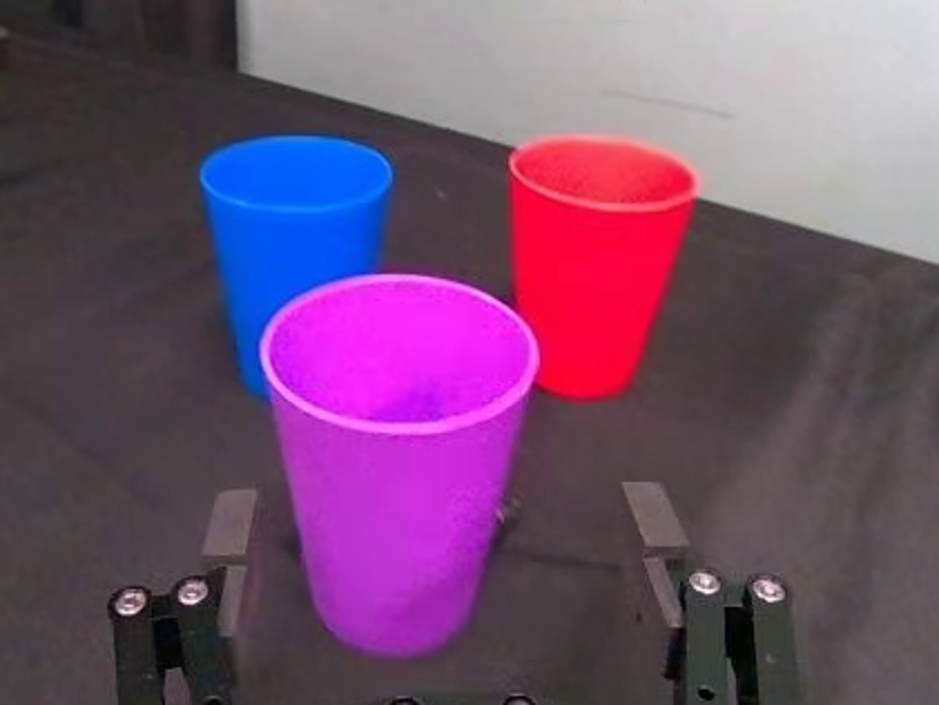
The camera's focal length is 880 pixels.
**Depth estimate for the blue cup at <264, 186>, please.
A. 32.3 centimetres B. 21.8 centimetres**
A

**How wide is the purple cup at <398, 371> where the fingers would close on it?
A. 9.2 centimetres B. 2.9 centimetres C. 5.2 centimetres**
C

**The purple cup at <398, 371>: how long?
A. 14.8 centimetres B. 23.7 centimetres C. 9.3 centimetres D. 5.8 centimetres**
C

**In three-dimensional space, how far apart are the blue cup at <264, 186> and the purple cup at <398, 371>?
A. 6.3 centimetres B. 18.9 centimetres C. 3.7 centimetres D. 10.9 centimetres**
D

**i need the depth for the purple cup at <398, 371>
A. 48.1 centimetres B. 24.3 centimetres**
B

